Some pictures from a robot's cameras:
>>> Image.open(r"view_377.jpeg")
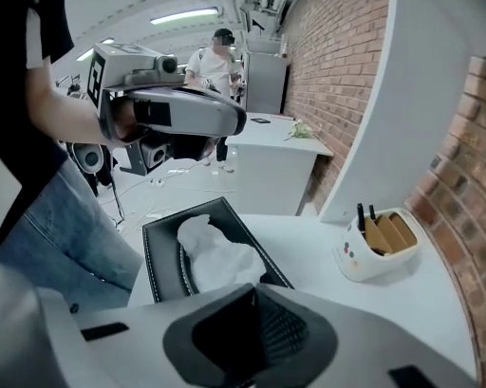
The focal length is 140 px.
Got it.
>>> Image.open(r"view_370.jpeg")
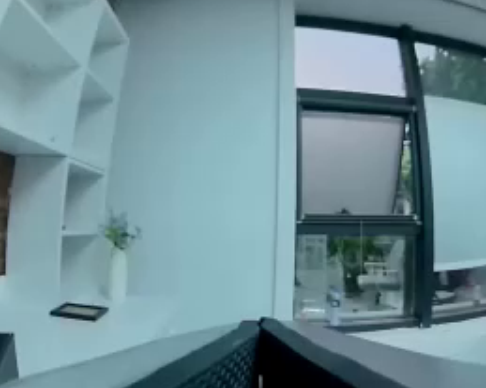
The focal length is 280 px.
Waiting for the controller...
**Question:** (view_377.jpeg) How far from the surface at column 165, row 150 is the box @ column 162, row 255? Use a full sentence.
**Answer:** The actual distance between the box @ column 162, row 255 and the surface at column 165, row 150 is close to 127 mm.

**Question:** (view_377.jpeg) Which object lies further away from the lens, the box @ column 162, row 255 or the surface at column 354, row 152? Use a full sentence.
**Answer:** Looking at the box @ column 162, row 255 and the surface at column 354, row 152, the one further back is the surface at column 354, row 152.

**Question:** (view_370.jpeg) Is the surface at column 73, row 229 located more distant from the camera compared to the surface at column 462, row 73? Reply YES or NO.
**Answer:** NO

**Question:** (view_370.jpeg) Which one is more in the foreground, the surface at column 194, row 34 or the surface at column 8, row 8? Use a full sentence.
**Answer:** Of the surface at column 194, row 34 and the surface at column 8, row 8, the shallower in depth is the surface at column 8, row 8.

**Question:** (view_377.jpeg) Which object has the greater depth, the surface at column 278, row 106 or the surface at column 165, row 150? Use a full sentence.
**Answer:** Of the surface at column 278, row 106 and the surface at column 165, row 150, the camera is farther from the surface at column 278, row 106.

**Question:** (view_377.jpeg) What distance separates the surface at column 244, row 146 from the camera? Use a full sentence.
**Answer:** Judging by eye, the surface at column 244, row 146 is 739 mm from the camera.

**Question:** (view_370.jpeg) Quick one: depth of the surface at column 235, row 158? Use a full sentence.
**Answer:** The depth of the surface at column 235, row 158 is 1477 mm.

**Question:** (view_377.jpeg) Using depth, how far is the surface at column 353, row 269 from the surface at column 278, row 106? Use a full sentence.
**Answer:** The Euclidean distance from the surface at column 353, row 269 to the surface at column 278, row 106 measures 2053 mm.

